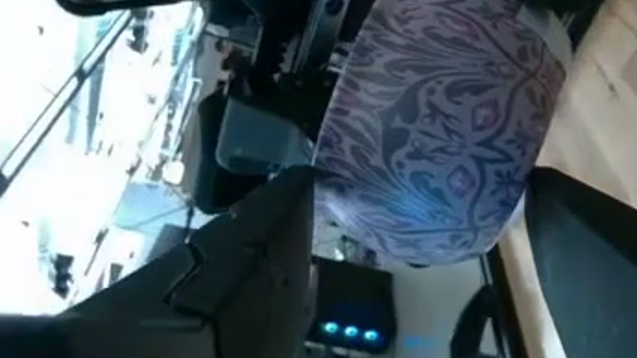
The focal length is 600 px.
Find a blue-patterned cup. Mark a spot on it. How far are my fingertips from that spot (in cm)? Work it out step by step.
Where the fingertips would meet: at (436, 198), depth ≈ 11.0 cm
Blue-patterned cup: at (444, 98), depth ≈ 10.6 cm
Forward = object depth - fingertip depth = 10.6 - 11.0 = -0.4 cm
Right of the fingertips ≈ 0.1 cm
Down from the fingertips ≈ -1.8 cm
Total distance = √(forward² + right² + down²) = √((-0.4)² + 0.1² + (-1.8)²) = 1.8 cm
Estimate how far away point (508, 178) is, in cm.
10.8
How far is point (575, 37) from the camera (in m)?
0.638
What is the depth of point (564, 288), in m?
0.091
